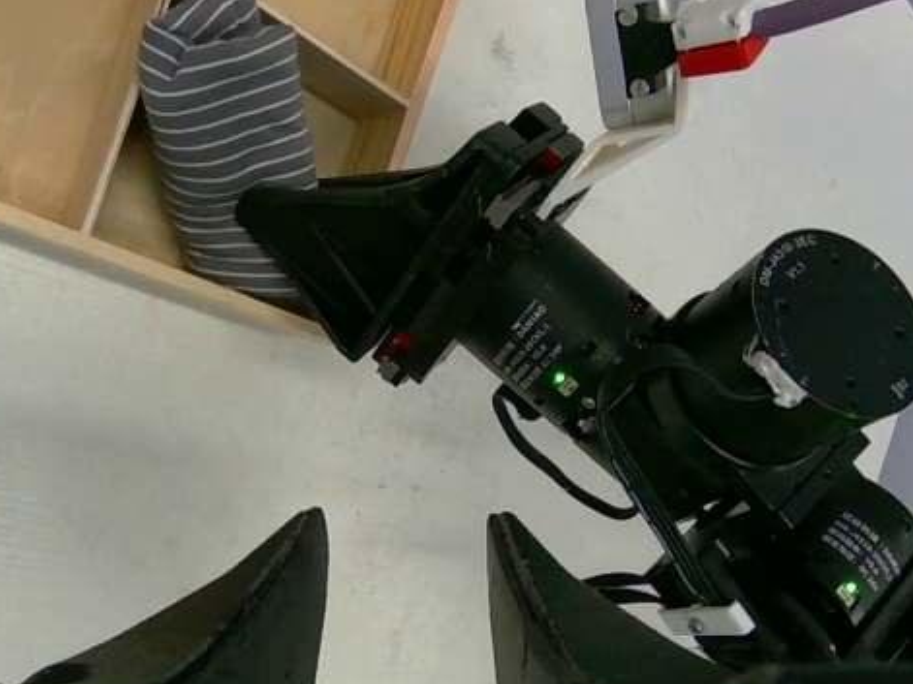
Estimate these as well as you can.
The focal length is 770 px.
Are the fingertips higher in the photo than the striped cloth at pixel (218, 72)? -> No.
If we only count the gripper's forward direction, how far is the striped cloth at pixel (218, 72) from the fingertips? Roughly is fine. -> 18 centimeters.
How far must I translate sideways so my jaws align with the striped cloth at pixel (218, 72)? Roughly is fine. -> 7 centimeters to the left or so.
